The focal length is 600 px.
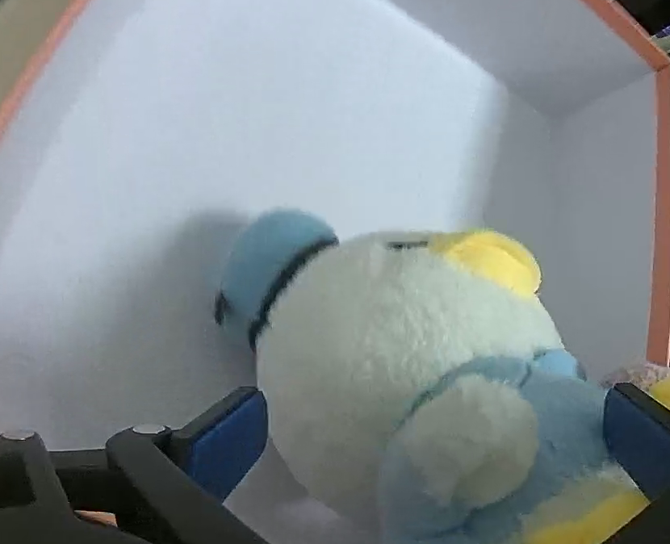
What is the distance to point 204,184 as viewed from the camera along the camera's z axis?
0.29 meters

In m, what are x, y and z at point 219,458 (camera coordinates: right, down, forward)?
(-0.024, 0.037, 0.116)

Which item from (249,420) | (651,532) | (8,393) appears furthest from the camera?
(8,393)

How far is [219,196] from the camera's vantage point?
29.4cm

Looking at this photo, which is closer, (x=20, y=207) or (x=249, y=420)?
(x=249, y=420)

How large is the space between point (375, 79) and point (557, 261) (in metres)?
0.16

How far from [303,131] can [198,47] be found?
0.243ft

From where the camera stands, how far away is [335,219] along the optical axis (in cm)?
32.5

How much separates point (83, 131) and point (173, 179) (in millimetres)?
51

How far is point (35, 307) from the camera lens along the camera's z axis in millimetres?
242

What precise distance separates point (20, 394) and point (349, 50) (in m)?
0.26

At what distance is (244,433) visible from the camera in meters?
0.12

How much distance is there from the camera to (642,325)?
11.41 inches

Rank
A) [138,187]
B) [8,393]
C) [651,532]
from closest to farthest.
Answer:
[651,532] → [8,393] → [138,187]

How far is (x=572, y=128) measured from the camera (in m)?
0.40

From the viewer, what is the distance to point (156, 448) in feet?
0.31

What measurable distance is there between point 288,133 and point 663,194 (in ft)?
0.71

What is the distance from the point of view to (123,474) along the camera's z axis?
0.09m

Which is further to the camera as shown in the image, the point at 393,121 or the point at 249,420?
the point at 393,121

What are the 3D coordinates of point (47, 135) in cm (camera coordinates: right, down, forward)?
(-13.5, -6.1, 25.3)

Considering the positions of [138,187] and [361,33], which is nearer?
[138,187]

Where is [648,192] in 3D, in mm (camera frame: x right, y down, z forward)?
(183, -47, 320)

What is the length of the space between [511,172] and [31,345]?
1.028 ft
